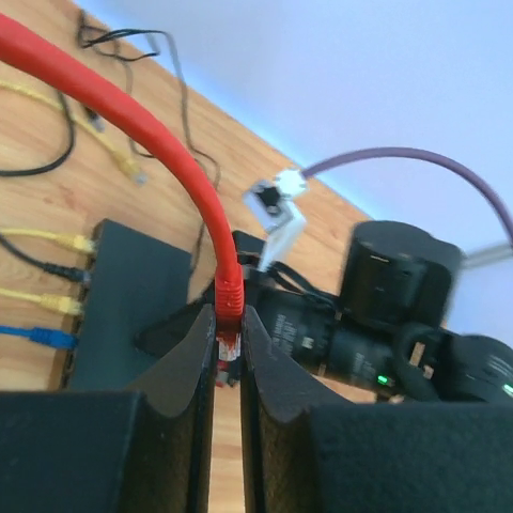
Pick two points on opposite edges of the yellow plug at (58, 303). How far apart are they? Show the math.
Actual size ≈ 3.3 cm
Edge pixels: (39, 298), (81, 309)
Size in pixels = sqrt((81 - 39)^2 + (309 - 298)^2) = 43 px
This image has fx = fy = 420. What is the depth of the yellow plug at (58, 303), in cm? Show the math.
Depth = focal length * actual size / size in pixels = 420 * 3.3 / 43 = 32.2 cm
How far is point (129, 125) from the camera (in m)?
0.080
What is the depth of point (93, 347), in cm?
33.4
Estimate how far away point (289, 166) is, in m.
0.662
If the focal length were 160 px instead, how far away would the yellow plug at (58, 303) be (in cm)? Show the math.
Depth = focal length * actual size / size in pixels = 160 * 3.3 / 43 = 12.3 cm
